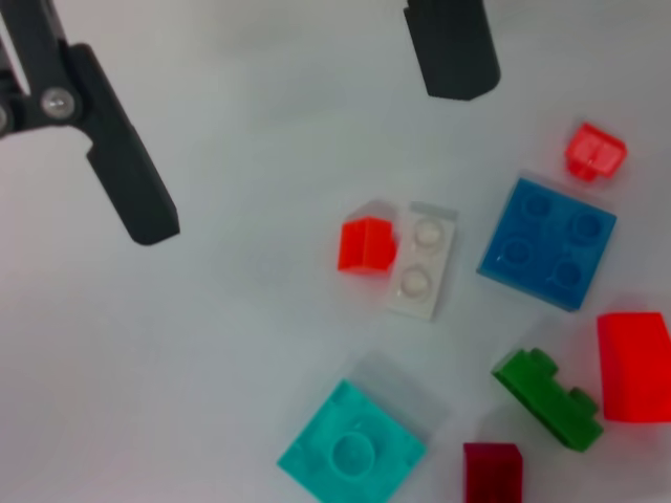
In this image, the depth of point [485, 163] is roughly 20.6 cm.
In this image, the depth of point [93, 220] is roughly 21.2 cm.
From the lens, point [527, 259] is about 19.0 cm away.
Depth comparison of point [239, 62] and point [348, 440]: the farther is point [239, 62].
The range from the camera to point [601, 134] is 19.6 cm.
Point [308, 155] is at a depth of 21.1 cm.
The Euclidean distance from point [348, 440] to point [485, 163] measures 9.7 cm.
From point [239, 62] to point [93, 220] it is 7.2 cm.
